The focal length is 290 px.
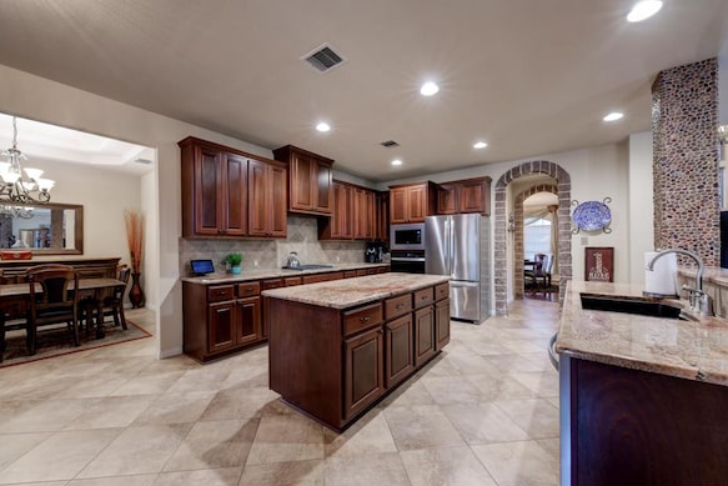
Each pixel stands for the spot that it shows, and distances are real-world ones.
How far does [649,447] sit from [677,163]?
2488 mm

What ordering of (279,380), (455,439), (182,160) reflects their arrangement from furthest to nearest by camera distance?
(182,160) → (279,380) → (455,439)

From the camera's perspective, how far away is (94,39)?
1874 millimetres

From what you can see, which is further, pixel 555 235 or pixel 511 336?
pixel 555 235

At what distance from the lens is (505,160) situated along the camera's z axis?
4.95 m

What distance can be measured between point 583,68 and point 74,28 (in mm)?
3591

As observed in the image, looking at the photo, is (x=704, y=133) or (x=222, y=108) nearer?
(x=704, y=133)

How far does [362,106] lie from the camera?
2970 mm

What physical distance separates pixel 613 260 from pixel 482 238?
1680 millimetres

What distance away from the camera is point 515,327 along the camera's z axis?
432 cm

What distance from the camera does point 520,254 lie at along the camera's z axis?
6.86m

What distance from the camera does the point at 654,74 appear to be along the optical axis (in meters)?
2.48

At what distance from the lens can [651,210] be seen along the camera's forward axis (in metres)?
3.73

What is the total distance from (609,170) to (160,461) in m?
5.77

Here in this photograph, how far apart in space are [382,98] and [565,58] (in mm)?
1427

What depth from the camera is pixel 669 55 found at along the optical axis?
225 centimetres

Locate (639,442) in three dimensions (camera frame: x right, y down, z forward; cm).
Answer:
(81, 59, 89)

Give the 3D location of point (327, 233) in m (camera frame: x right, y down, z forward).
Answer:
(-0.63, -0.17, 4.89)

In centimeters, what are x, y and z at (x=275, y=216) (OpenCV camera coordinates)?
(-121, -35, 386)

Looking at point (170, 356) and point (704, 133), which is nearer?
point (704, 133)

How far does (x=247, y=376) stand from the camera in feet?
8.69

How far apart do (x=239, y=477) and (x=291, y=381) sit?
0.66 meters

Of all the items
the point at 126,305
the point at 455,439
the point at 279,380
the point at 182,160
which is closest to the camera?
the point at 455,439
